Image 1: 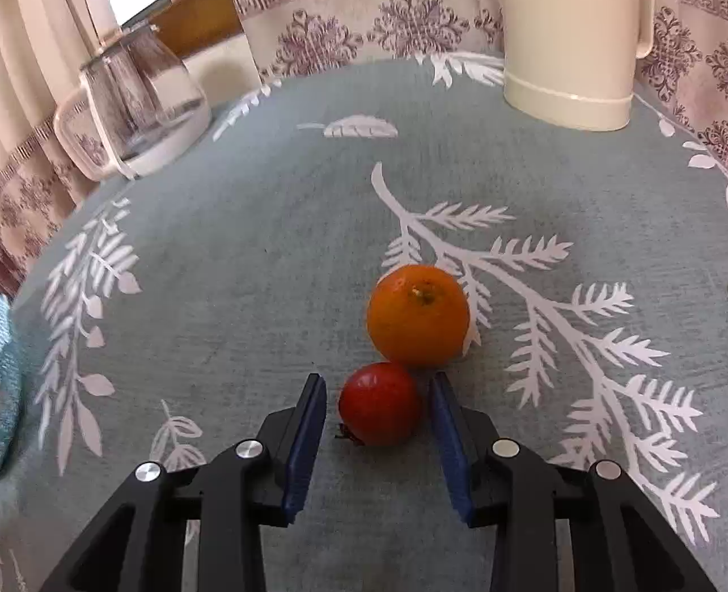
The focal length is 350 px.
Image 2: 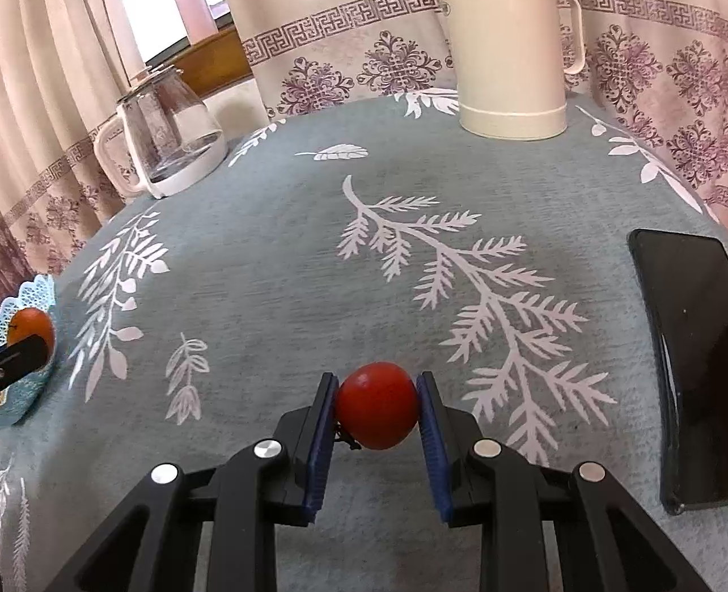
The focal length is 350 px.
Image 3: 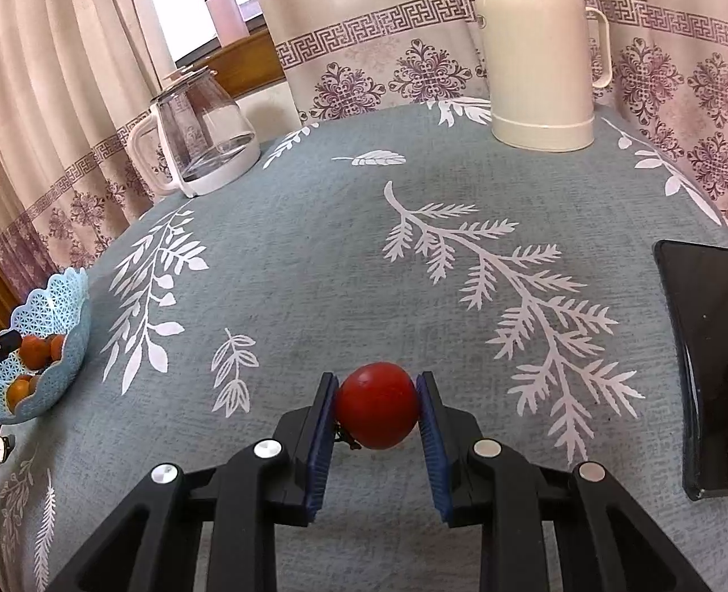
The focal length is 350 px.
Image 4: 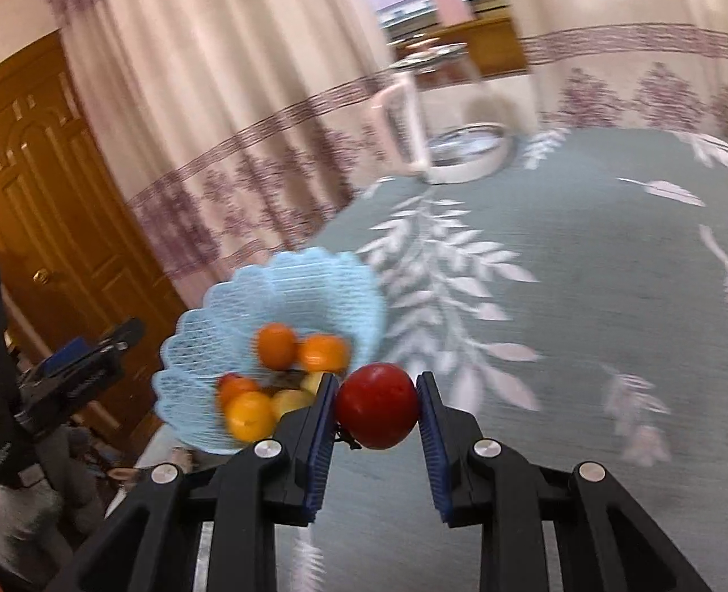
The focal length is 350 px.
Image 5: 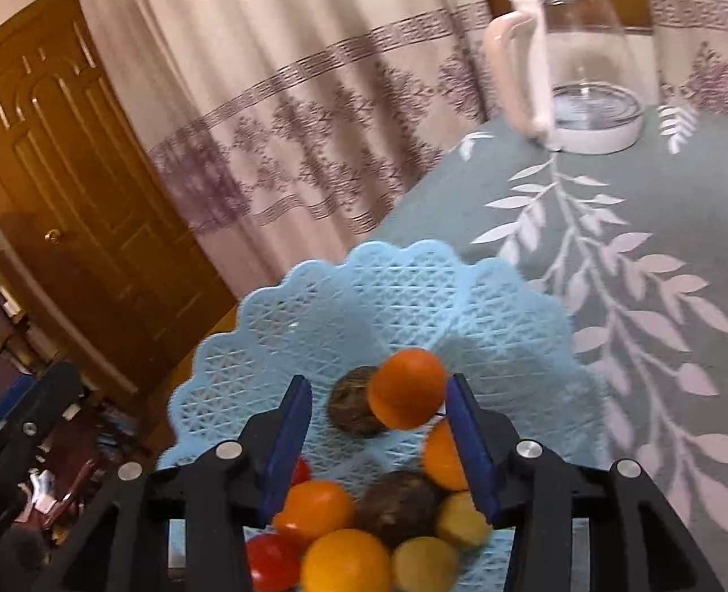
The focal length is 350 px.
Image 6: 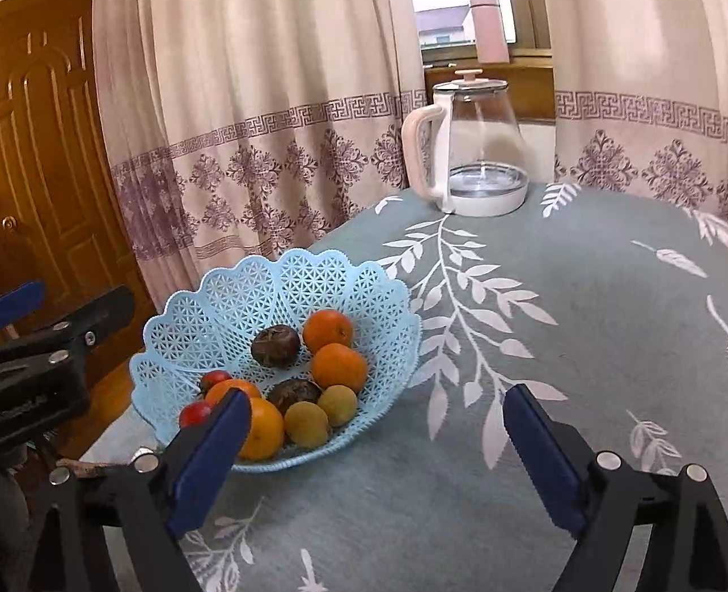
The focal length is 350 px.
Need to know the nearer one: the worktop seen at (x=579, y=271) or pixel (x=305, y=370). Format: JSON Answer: {"value": "pixel (x=305, y=370)"}
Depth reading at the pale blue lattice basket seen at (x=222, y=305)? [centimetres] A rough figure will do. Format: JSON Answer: {"value_cm": 31}
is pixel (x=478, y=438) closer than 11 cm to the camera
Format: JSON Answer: {"value": false}
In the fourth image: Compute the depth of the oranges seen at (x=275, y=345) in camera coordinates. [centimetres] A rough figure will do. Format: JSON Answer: {"value_cm": 27}
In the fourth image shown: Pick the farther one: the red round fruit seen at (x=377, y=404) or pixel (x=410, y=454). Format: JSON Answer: {"value": "pixel (x=410, y=454)"}
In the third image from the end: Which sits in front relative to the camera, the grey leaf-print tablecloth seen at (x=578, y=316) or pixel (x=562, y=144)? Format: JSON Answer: {"value": "grey leaf-print tablecloth seen at (x=578, y=316)"}
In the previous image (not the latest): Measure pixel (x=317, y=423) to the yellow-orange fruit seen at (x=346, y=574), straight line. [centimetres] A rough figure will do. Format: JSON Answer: {"value_cm": 11}
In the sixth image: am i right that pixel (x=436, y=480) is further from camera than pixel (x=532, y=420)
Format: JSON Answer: {"value": true}
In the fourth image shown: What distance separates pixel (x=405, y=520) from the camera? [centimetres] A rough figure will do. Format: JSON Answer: {"value_cm": 17}
